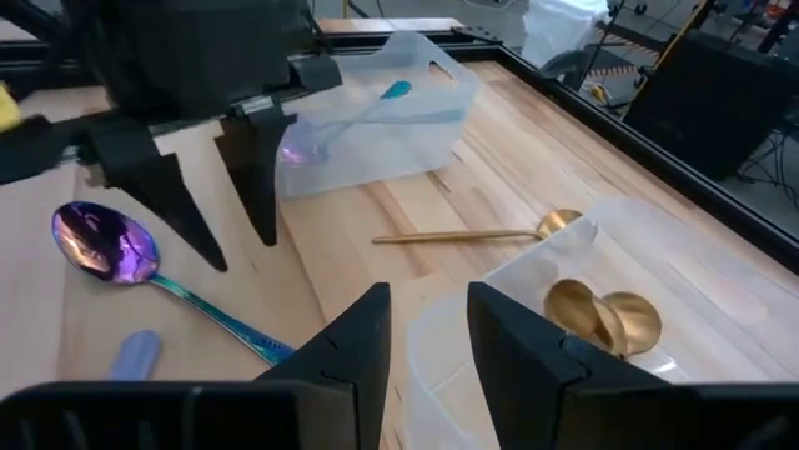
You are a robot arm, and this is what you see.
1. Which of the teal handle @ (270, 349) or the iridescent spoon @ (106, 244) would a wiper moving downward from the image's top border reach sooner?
The iridescent spoon.
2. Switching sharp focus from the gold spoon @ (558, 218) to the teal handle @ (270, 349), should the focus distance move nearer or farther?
Nearer.
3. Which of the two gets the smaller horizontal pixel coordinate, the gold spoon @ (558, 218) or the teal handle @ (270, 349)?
The teal handle.
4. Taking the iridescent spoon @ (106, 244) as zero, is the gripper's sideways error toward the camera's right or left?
Right.
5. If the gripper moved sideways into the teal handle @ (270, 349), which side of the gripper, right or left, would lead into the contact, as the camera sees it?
Left.
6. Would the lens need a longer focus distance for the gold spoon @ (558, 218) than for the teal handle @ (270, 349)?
Yes.
